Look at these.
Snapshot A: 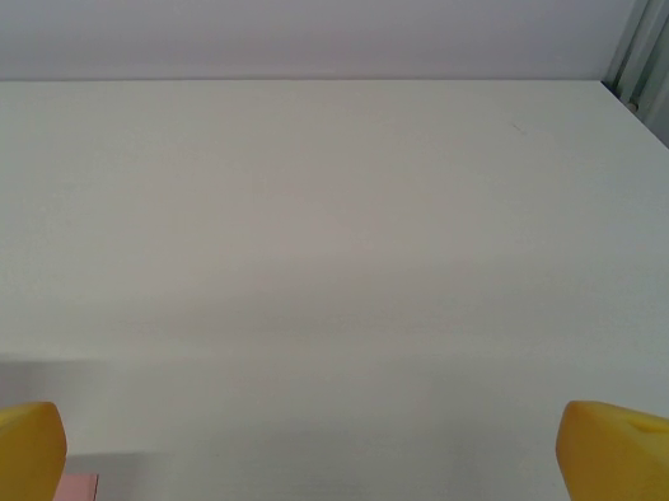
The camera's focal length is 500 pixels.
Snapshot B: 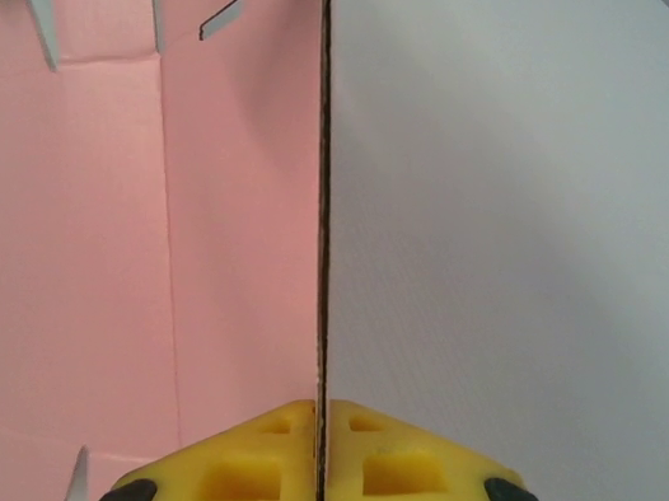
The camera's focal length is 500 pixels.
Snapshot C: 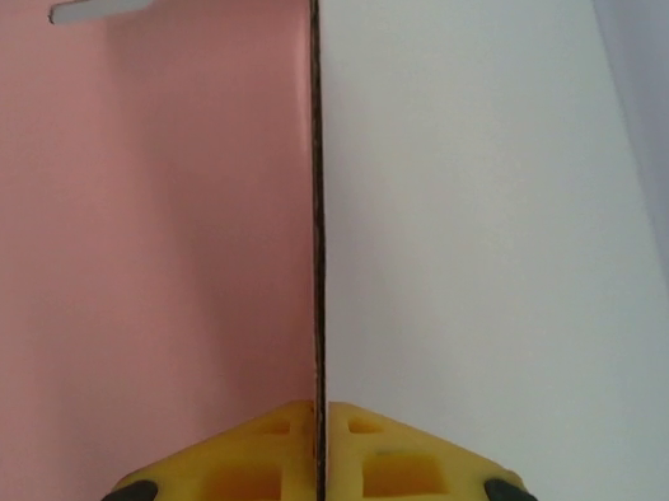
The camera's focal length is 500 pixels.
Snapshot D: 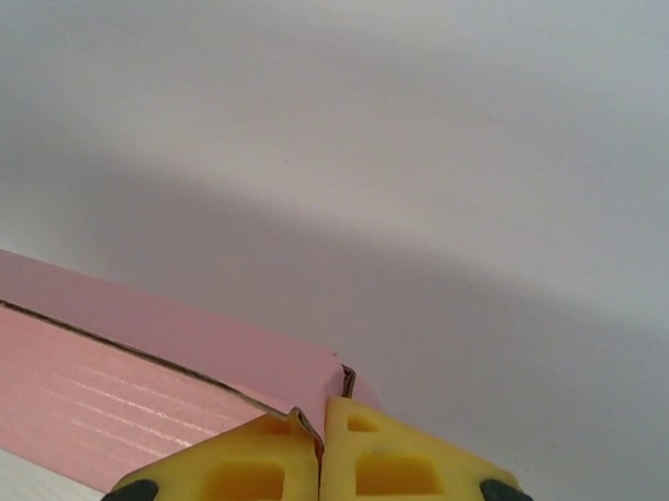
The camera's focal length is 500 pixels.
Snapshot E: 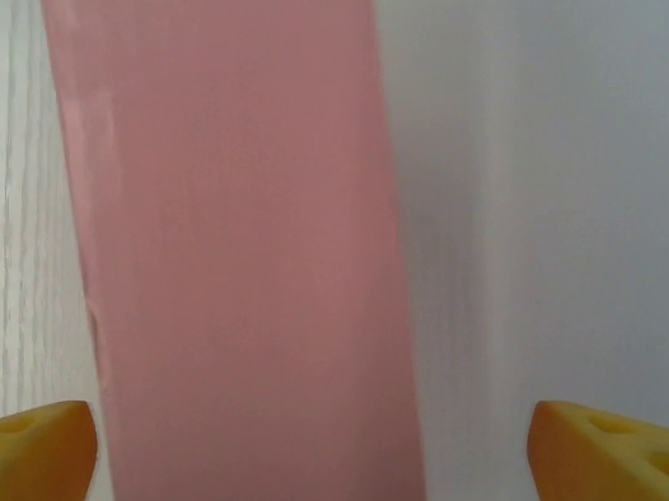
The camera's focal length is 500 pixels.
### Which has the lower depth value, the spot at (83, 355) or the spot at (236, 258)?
The spot at (236, 258).

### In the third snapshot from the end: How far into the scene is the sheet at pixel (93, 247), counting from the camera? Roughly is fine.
Roughly 17 centimetres.

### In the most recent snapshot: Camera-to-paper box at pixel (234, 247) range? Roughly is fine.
Roughly 6 centimetres.

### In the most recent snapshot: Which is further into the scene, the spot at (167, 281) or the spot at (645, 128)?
The spot at (645, 128).

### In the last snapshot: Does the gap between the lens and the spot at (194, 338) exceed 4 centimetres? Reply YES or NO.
YES.

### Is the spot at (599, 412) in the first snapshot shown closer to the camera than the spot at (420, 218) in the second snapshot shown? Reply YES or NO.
YES.

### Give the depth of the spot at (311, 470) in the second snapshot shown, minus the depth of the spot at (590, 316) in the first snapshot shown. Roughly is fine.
-20 centimetres.

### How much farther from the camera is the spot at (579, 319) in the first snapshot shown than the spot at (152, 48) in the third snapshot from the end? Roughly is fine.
8 centimetres.

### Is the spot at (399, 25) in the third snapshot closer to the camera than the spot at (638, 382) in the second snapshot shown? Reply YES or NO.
YES.

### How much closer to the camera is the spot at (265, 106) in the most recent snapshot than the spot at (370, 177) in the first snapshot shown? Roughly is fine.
28 centimetres.

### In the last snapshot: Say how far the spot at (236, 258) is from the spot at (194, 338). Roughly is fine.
Roughly 1 centimetre.

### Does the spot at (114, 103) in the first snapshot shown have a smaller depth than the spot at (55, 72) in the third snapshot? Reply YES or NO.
NO.

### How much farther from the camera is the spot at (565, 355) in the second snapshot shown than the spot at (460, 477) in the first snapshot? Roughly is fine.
9 centimetres.

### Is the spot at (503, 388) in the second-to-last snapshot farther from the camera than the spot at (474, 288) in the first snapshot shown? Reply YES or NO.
NO.

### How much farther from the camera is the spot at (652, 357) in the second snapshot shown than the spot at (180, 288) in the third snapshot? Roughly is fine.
12 centimetres.

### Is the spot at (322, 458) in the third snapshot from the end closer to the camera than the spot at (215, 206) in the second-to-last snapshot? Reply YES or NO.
YES.

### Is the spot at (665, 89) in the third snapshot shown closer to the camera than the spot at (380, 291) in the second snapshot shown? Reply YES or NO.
NO.

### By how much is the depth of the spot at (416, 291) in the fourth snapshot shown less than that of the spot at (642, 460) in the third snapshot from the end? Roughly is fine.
15 centimetres.

